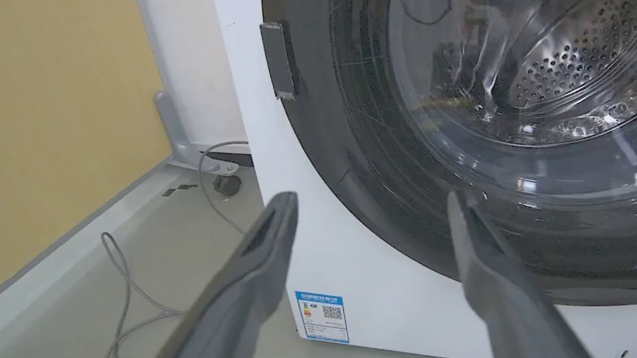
the white washing machine near 392,313 depth: 19.7 inches
distance point 537,174 to the white washing machine near 392,313: 10.5 inches
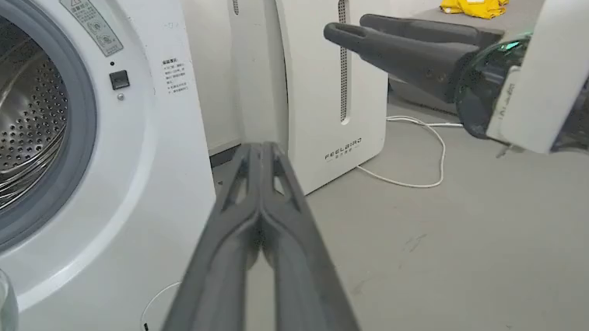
point 232,116 depth: 46.6 inches
distance point 125,296 to the yellow cloth near 474,2: 56.4 inches
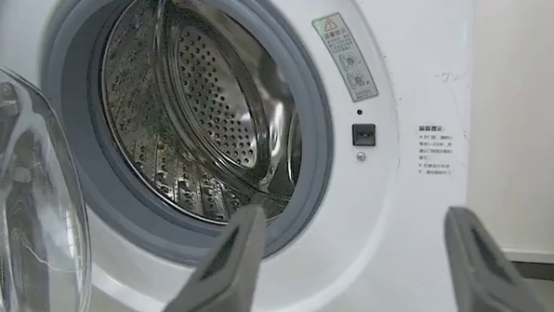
the machine near 403,3 depth: 14.3 inches
distance point 549,213 to the machine near 403,3: 27.7 inches
